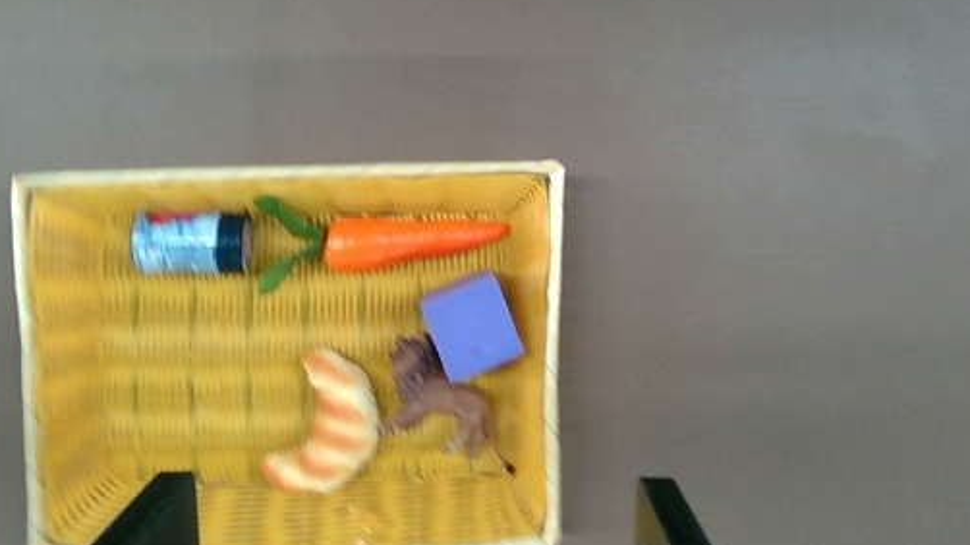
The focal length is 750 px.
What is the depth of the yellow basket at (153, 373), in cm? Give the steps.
Actual size ~ 38.4 cm
Opposite edges: (24, 373), (555, 360)
Apparent size = sqrt((555 - 24)**2 + (373 - 360)**2) = 531 px
Distance from the camera = focal length * actual size / apparent size = 750 * 38.4 / 531 = 54.2 cm
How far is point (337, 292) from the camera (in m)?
0.604
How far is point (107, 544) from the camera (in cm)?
12.0
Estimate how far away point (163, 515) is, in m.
0.133
